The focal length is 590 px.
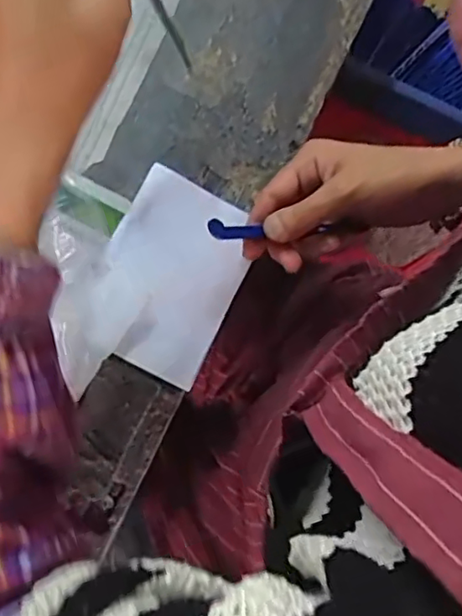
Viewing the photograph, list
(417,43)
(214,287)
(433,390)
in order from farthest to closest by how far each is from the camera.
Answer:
(417,43), (214,287), (433,390)

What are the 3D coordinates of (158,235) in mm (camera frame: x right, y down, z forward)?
(-53, -52, 412)

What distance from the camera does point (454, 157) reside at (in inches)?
15.16

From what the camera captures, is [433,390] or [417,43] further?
[417,43]

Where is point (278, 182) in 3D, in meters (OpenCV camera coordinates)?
(0.028, -0.084, 0.399)

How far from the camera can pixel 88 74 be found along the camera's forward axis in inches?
7.97

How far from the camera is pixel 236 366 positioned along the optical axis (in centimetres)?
47.8

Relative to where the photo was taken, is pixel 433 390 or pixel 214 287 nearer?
pixel 433 390

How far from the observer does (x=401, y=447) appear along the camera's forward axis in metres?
0.202

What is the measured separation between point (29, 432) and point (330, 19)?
1.310ft

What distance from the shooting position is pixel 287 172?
398mm

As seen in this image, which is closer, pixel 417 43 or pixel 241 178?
pixel 241 178

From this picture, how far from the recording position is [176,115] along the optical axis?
16.87 inches

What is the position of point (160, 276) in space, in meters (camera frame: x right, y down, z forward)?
(-0.052, -0.024, 0.411)

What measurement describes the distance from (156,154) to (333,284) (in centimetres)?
18.5

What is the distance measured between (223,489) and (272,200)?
215mm

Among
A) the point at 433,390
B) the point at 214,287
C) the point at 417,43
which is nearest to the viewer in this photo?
the point at 433,390

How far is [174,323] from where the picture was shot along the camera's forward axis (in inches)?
15.98

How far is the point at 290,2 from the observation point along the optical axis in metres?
0.459

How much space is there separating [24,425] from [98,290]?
0.210 m

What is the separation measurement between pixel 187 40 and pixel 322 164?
14.9 cm

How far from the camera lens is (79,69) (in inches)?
7.83

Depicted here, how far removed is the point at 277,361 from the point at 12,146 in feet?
1.024
